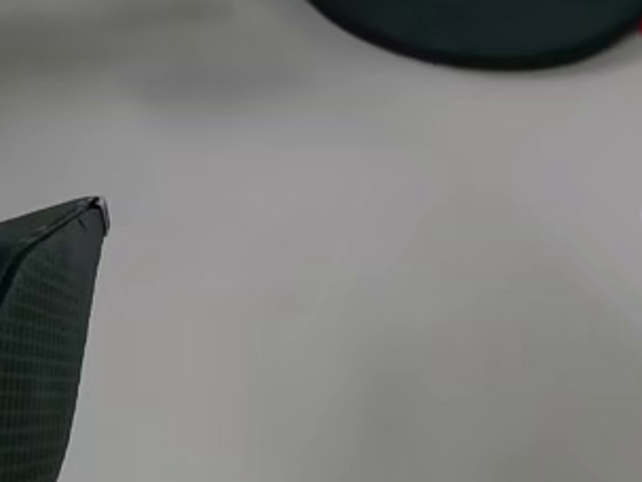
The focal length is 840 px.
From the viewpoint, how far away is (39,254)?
8.0cm

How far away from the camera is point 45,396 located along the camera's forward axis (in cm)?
8.2

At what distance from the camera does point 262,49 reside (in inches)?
13.98

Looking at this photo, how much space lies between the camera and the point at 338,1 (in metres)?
0.365

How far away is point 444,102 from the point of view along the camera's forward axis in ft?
1.071

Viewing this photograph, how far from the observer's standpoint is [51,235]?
8.4cm

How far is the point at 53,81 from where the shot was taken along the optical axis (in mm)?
344

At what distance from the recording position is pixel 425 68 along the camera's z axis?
0.343m

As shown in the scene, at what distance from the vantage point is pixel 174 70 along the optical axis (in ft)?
1.138
